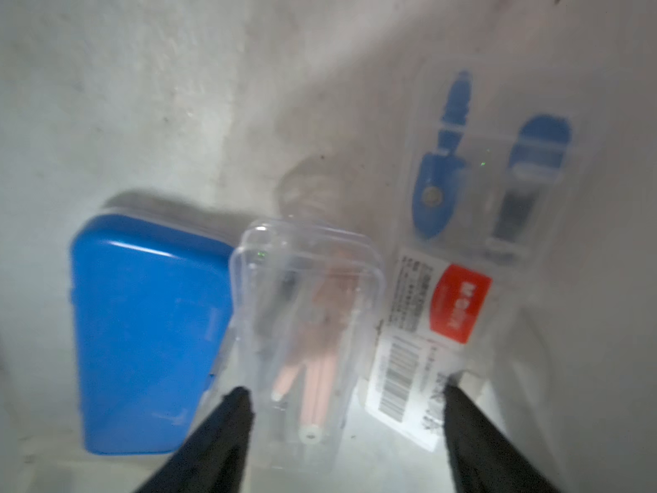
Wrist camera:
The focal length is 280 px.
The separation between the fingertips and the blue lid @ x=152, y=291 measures 8.6 centimeters.
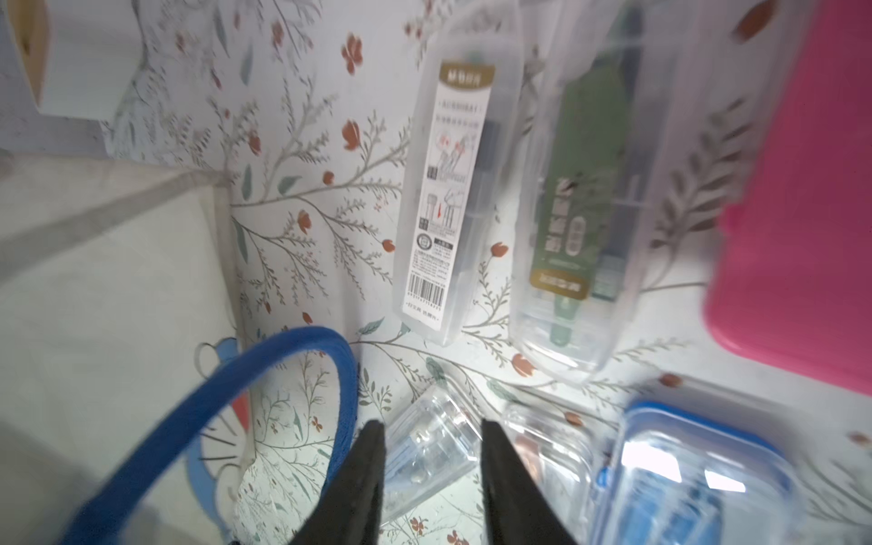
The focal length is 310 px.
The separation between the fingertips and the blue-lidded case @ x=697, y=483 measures 9.8 centimeters.
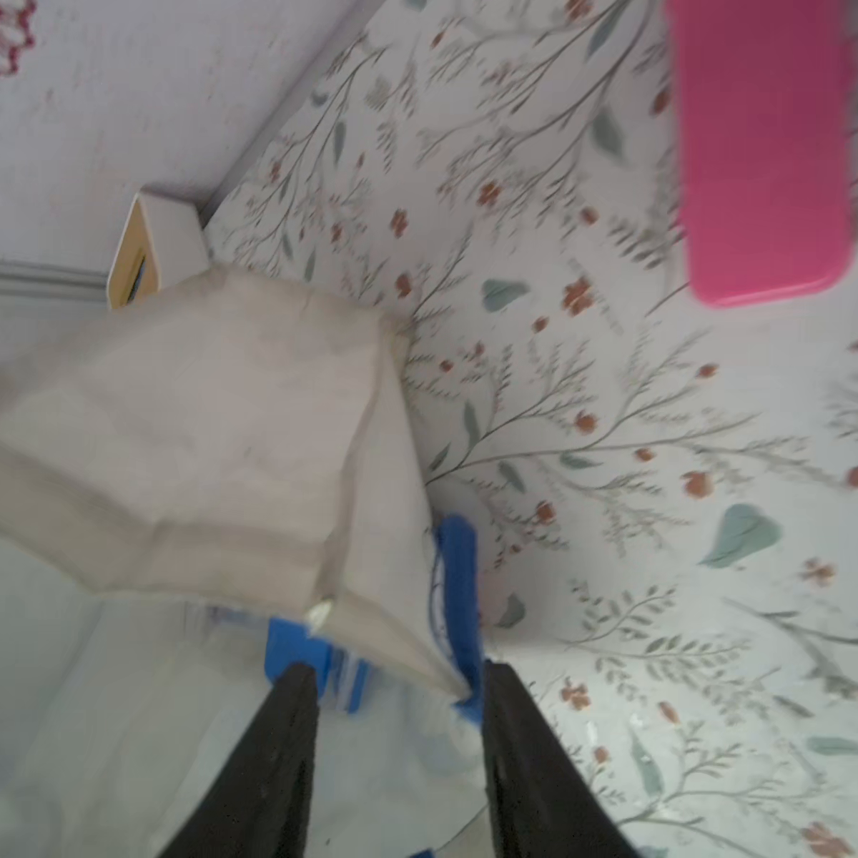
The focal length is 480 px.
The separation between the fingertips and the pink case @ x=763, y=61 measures 23.4 centimeters.
